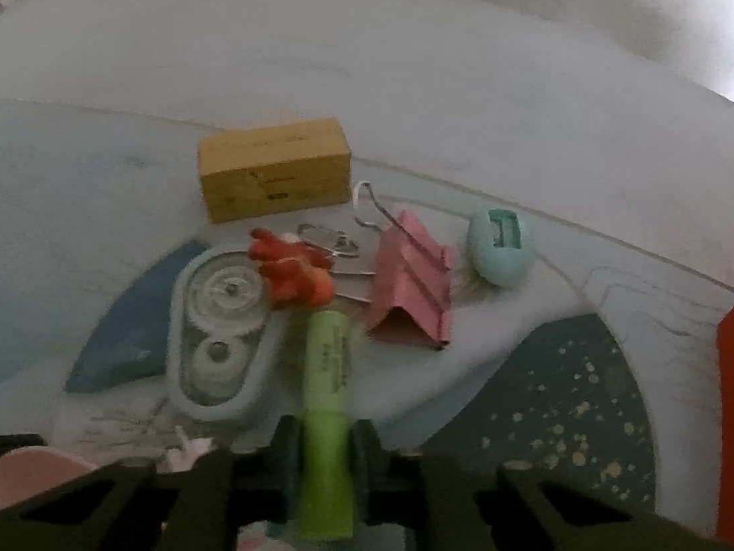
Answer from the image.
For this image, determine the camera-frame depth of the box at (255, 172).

212 mm

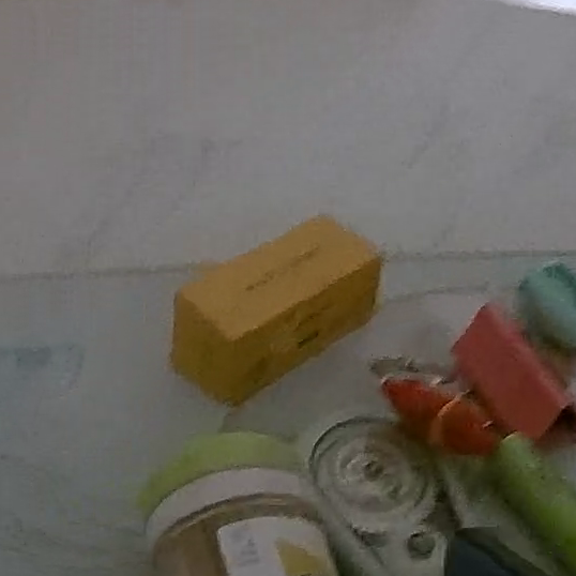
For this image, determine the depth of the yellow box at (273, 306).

247 mm

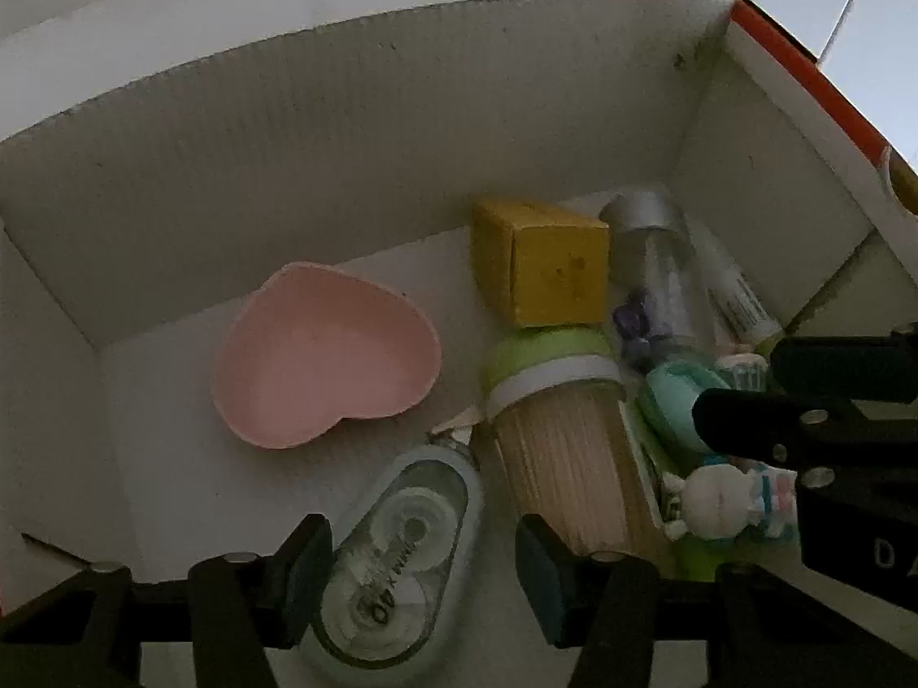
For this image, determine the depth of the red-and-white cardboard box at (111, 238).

175 mm

